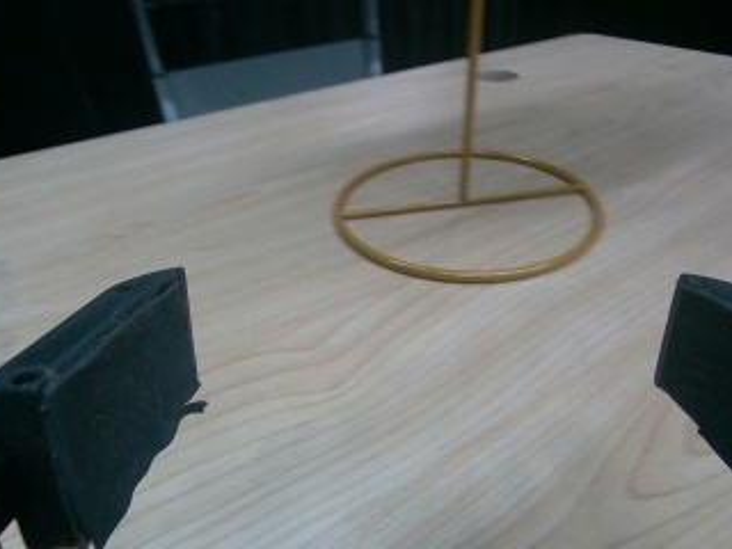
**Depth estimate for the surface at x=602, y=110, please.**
17.0 inches

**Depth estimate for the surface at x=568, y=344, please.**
8.1 inches

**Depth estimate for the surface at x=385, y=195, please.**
12.8 inches

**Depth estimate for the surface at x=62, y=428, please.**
2.3 inches

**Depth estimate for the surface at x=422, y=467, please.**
6.4 inches

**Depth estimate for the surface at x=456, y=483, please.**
6.2 inches

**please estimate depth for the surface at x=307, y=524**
5.9 inches

